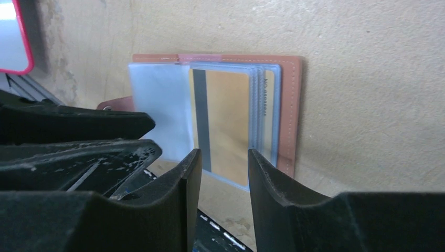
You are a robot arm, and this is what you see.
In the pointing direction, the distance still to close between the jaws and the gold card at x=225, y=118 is 35 mm.
